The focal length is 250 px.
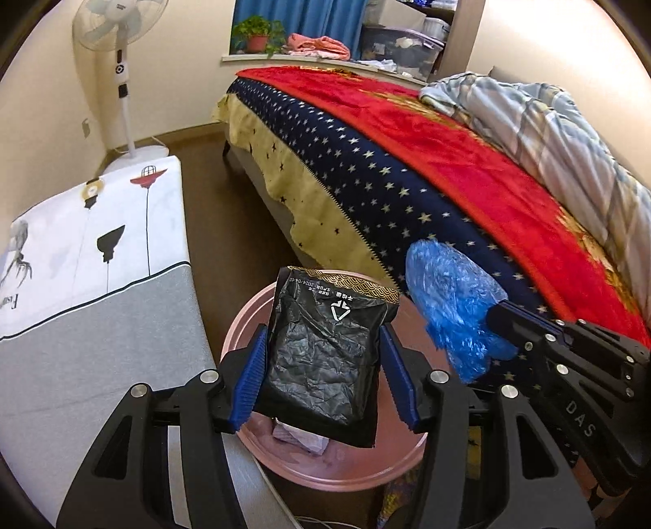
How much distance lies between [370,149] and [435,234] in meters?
0.147

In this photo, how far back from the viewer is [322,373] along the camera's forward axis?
0.342 ft

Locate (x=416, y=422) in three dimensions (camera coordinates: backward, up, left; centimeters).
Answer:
(-6.1, -4.7, -2.7)

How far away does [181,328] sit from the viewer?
0.706ft

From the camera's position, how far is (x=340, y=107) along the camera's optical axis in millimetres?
382

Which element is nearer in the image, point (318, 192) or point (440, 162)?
point (440, 162)

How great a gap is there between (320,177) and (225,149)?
0.961 metres

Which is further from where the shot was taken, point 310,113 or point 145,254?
point 310,113

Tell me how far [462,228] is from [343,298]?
0.172 meters

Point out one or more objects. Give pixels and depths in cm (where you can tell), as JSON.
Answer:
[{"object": "pink bin", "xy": [326, 476]}, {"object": "black wrapper", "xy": [326, 350], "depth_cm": 11.0}, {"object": "bed", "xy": [468, 171], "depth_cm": 27.6}]

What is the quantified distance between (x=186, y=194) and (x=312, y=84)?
687 mm

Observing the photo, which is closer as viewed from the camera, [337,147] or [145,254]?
[145,254]

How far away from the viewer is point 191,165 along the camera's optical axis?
1.045 meters

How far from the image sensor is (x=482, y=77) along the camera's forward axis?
0.522 m

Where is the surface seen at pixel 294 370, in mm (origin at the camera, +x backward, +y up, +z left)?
(-103, -46, 14)

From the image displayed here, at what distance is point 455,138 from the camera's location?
38.4 centimetres

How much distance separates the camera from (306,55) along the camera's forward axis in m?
1.175

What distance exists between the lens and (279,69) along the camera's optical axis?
2.263ft
